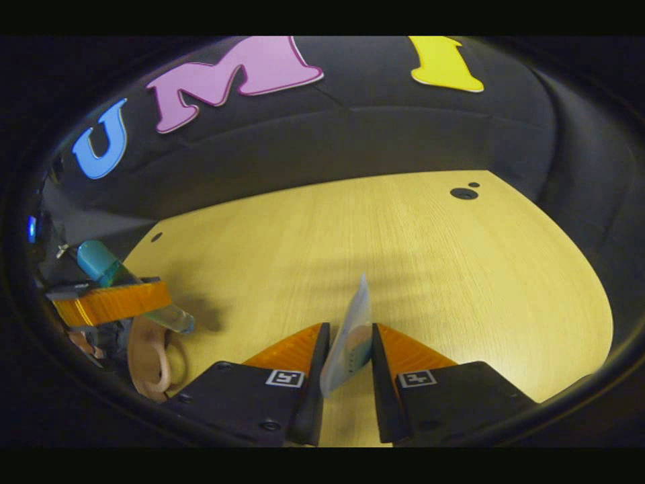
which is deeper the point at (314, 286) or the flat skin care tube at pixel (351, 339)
point at (314, 286)
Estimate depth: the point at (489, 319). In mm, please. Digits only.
135
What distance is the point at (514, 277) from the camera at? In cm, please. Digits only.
15.4
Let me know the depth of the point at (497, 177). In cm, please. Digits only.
34.2
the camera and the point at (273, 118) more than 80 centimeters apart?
No
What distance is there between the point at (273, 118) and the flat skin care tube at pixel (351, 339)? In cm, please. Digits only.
44.1
